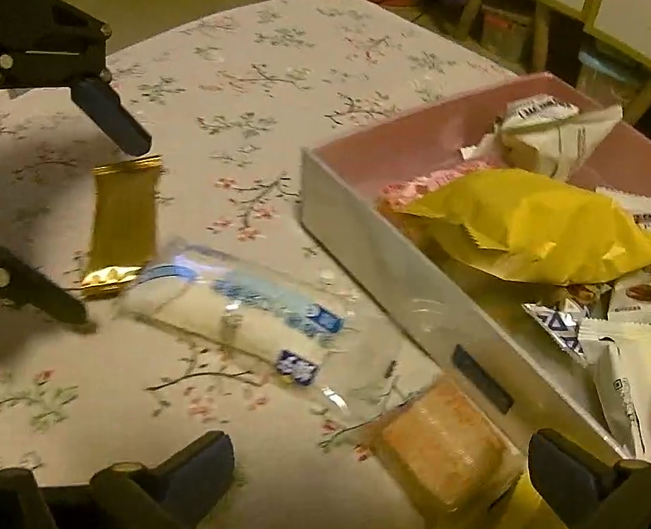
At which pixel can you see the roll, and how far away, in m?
(243, 316), 0.210 m

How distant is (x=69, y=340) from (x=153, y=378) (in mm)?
49

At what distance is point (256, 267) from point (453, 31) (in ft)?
3.778

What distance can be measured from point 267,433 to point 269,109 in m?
0.231

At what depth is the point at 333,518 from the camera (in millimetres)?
172

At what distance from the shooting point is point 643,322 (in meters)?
0.214

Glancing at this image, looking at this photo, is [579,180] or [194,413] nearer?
[194,413]

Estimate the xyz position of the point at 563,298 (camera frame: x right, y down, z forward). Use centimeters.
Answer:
(10.5, 1.4, 21.5)

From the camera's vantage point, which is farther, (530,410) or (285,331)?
(285,331)

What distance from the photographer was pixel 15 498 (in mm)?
69

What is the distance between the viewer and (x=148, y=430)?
195mm

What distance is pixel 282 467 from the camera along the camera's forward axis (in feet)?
0.613

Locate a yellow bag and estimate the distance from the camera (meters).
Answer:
(533, 224), 0.184 meters

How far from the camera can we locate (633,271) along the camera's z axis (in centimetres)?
21.9

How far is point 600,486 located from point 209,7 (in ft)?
4.801

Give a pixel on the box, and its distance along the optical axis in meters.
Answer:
(377,252), 0.219 meters

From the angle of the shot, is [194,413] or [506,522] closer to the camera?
[506,522]

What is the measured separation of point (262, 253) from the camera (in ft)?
0.856

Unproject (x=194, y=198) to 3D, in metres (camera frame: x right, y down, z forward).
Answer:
(-0.073, -0.037, 0.287)

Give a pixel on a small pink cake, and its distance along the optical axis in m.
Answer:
(444, 450), 0.169 m

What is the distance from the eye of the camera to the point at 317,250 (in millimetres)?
264
